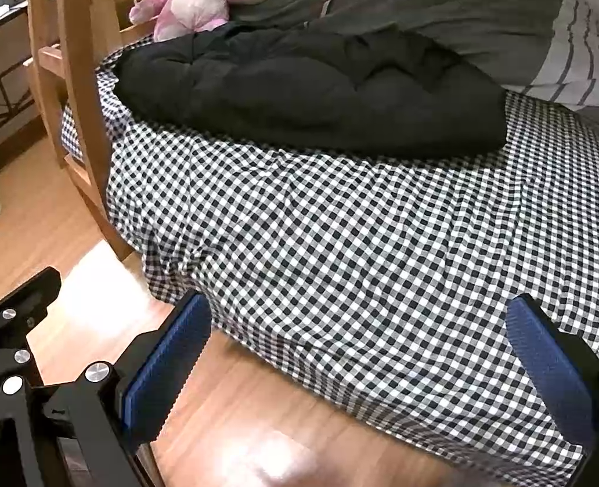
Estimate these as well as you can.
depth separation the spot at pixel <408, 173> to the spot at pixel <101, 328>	423 mm
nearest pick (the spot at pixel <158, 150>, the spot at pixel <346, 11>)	The spot at pixel <158, 150>
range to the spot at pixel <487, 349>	335 mm
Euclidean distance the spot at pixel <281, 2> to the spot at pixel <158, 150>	492 mm
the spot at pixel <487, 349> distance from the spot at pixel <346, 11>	695 mm
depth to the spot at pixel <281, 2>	709 mm
